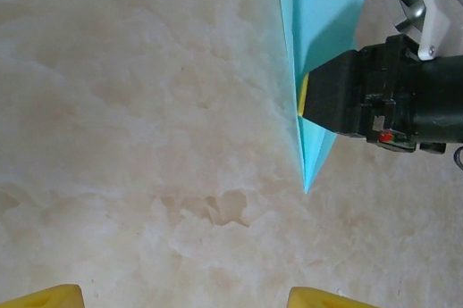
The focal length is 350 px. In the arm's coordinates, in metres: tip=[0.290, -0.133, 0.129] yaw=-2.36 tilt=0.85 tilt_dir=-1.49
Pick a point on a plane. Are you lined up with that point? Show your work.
Plane: at (319, 11)
Where the gripper would land, going straight down: (54, 266)
Error right in the picture: about 0.203 m
Error up in the picture: about 0.210 m
Picture right, in the arm's axes = (cos(yaw), sin(yaw)) = (cos(-2.36), sin(-2.36)) = (-0.710, -0.704)
Picture up, in the arm's axes = (-sin(yaw), cos(yaw)) = (0.704, -0.710)
Move = error right * picture right + error up * picture up = 0.203 * (-0.710, -0.704) + 0.210 * (0.704, -0.710) = (0.004, -0.292) m
Goal = tip + move = (0.290, -0.133) + (0.004, -0.292) = (0.294, -0.425) m
Distance to move = sqrt(0.004^2 + (-0.292)^2) = 0.292 m
Lined up (within 0.02 m)? 0.292 >= 0.02, so no
